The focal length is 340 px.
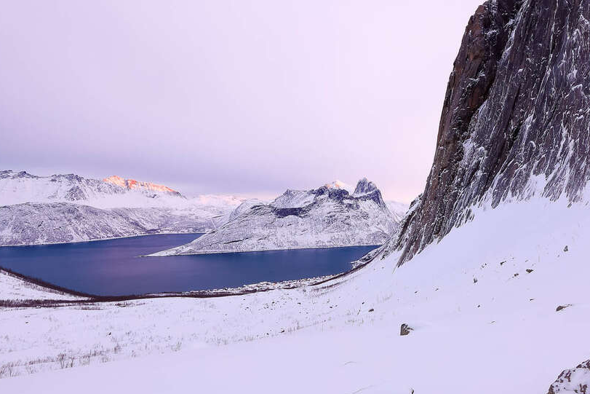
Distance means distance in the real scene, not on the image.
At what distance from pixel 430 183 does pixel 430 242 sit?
8.23 meters

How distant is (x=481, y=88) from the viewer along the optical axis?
29.4 m

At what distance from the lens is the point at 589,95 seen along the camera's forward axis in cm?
1800

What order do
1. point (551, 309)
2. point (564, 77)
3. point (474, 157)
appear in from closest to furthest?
point (551, 309), point (564, 77), point (474, 157)

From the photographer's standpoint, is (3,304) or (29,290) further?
(29,290)

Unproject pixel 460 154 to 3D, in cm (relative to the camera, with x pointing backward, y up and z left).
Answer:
(-2959, 407, -1570)

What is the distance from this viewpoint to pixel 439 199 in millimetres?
29989

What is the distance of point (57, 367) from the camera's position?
1116cm

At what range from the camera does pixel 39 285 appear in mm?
43636

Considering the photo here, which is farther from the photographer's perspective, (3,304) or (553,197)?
(3,304)

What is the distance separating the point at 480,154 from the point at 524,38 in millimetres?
9990

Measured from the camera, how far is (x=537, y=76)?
2295 cm

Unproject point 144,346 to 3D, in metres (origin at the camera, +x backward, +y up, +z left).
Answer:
(-15.05, -6.14, 5.91)

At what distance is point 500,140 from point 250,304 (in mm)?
23888

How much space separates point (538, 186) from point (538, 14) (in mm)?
15589

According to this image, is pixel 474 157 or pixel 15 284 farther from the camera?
pixel 15 284

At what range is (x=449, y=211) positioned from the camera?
2773 centimetres

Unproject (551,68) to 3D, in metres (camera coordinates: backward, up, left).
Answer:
(-21.34, 9.26, -18.29)

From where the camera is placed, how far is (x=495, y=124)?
2559 centimetres

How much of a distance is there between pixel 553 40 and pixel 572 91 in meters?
5.97

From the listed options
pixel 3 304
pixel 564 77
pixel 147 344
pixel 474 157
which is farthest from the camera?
pixel 3 304

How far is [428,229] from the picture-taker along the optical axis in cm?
3025

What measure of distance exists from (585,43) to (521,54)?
600 centimetres
